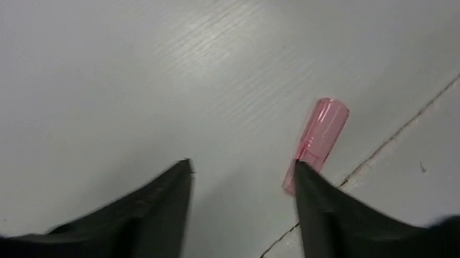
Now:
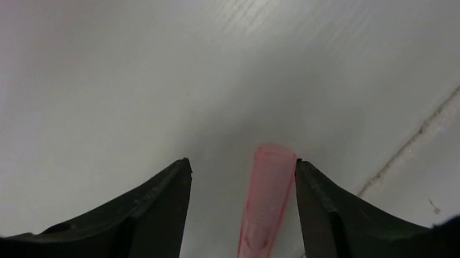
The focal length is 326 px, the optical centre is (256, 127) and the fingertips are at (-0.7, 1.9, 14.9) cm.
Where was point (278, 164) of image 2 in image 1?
[337, 110]
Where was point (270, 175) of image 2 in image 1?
[329, 117]
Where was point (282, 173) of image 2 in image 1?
[338, 118]
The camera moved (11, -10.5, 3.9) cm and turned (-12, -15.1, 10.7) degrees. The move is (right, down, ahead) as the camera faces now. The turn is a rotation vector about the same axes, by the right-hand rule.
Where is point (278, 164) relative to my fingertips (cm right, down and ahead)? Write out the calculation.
In image 1: (337, 110)
Lens distortion: small
With the camera's turn undone = (337, 110) rotated by (12, 15.1, -10.7) degrees = (430, 8)
Disparity in y = 8 - 164 = -156 px
Pixels from centre = 8 - 127 = -119 px
Depth = (focal length · move down - pixels from centre · move ahead) / disparity = (326 · (-10.5) - (-119) · 3.9) / (-156) = (-3423 - (-464.1)) / (-156) = -2958.9 / (-156) = 19.0 cm
Right of the camera = (x - centre x) · depth / focal length = (278 - 256) · 19.0 / 326 = 1.3 cm
Down from the camera = (y - centre y) · depth / focal length = (164 - 127) · 19.0 / 326 = 2.2 cm
From the fingertips = (right, down, depth) - fingertips = (1.3, 2.2, 19.0) - (-0.7, 1.9, 14.9) = (2.0, 0.3, 4.1) cm
Between the fingers? no
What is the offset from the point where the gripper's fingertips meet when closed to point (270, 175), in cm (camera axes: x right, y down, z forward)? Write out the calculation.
In image 1: (329, 117)
Lens distortion: small
With the camera's turn undone = (329, 117) rotated by (12, 15.1, -10.7) degrees = (421, 18)
Disparity in y = 18 - 175 = -157 px
Pixels from centre = 18 - 127 = -109 px
Depth = (focal length · move down - pixels from centre · move ahead) / disparity = (326 · (-10.5) - (-109) · 3.9) / (-157) = (-3423 - (-425.1)) / (-157) = -2997.9 / (-157) = 19.1 cm
Right of the camera = (x - centre x) · depth / focal length = (270 - 256) · 19.1 / 326 = 0.8 cm
Down from the camera = (y - centre y) · depth / focal length = (175 - 127) · 19.1 / 326 = 2.8 cm
From the fingertips = (right, down, depth) - fingertips = (0.8, 2.8, 19.1) - (-0.7, 1.9, 14.9) = (1.5, 0.9, 4.2) cm
Between the fingers? no
